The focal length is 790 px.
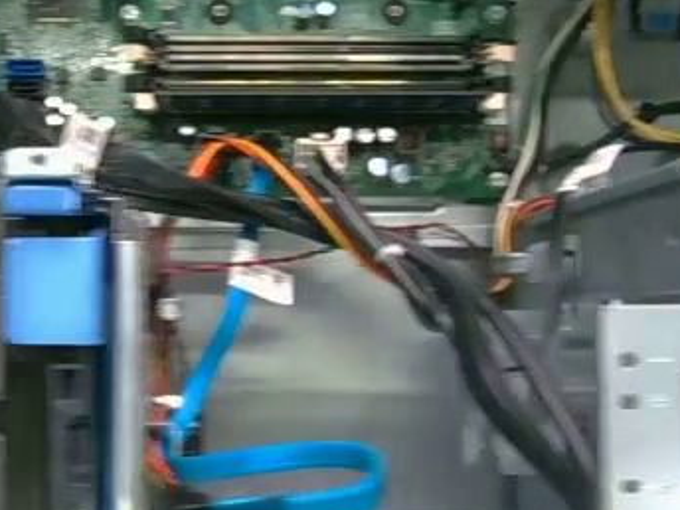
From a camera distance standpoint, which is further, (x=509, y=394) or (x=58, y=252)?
(x=509, y=394)

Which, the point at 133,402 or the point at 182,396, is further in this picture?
the point at 182,396

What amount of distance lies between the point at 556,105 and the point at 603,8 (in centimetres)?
4.3

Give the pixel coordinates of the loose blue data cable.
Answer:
(293, 509)

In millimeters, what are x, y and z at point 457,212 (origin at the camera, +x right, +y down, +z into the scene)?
(50, -18, 350)

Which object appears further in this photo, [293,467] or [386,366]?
[386,366]

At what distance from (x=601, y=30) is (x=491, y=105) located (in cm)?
5.5

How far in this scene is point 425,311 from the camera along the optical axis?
0.282 metres

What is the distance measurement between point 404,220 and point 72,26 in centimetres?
16.4

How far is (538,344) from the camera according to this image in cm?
28.0

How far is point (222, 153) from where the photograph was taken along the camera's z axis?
11.94 inches

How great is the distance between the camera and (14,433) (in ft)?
0.600

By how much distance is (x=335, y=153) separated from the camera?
315 mm

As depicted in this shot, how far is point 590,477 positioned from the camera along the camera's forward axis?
8.93 inches

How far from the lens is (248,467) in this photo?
228 millimetres

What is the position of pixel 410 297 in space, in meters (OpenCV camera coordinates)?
(0.024, 0.015, 0.283)

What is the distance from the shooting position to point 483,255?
1.138ft
